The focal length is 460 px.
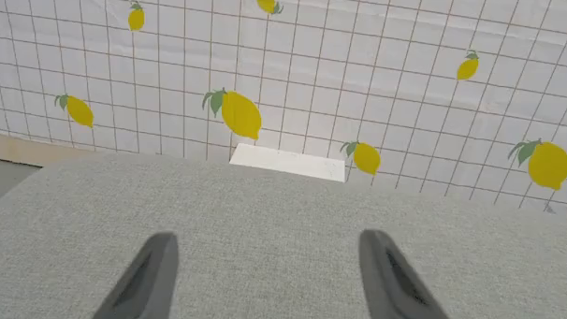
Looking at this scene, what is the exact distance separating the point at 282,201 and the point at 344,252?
0.080 metres

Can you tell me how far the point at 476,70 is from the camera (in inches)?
33.49

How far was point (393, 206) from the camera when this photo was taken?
0.387 metres

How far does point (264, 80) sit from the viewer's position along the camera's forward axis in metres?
0.897

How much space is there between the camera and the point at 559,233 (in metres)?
0.377

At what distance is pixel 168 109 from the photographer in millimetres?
943

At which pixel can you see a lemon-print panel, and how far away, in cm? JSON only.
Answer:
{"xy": [307, 35], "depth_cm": 85.2}

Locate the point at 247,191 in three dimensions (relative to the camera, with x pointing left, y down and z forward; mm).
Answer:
(31, 27, 390)

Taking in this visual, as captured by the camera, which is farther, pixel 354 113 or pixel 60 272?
pixel 354 113

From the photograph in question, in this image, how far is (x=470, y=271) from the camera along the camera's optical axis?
311 millimetres

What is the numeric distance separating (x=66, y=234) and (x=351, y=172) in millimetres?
703

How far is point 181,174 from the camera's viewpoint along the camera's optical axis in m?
0.413

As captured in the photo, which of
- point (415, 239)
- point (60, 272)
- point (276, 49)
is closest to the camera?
point (60, 272)

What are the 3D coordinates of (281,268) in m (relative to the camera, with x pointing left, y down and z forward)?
(0.002, 0.070, 0.295)

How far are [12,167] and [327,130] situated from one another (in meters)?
0.738

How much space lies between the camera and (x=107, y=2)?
86.0cm

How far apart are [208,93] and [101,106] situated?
23.4 centimetres

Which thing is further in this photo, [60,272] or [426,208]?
[426,208]
